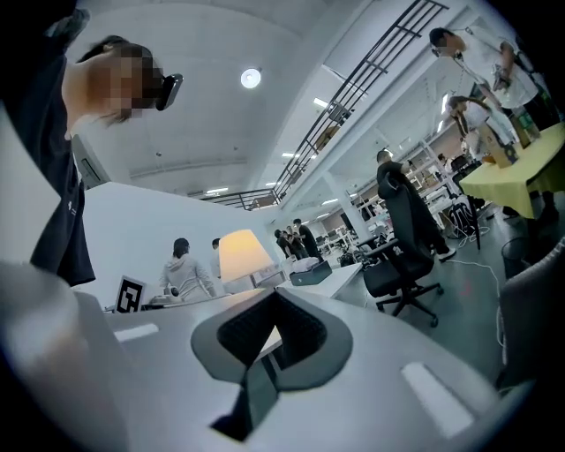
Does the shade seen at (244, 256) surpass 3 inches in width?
Yes
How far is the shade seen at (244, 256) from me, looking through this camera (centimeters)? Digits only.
42.3
